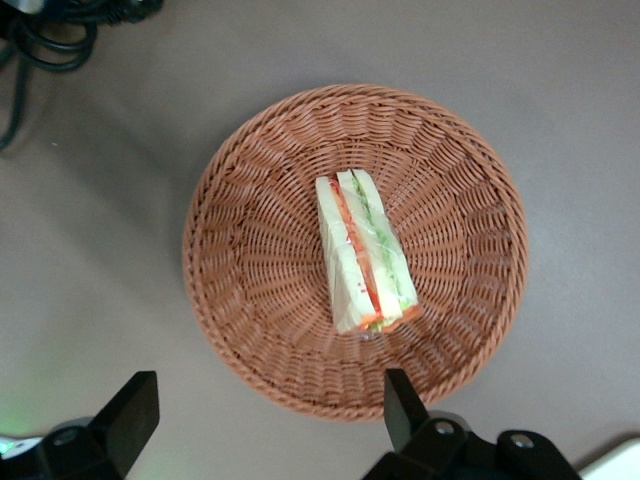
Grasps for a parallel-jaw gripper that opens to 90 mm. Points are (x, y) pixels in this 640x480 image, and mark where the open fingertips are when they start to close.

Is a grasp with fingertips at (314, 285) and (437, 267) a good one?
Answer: Yes

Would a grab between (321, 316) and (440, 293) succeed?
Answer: Yes

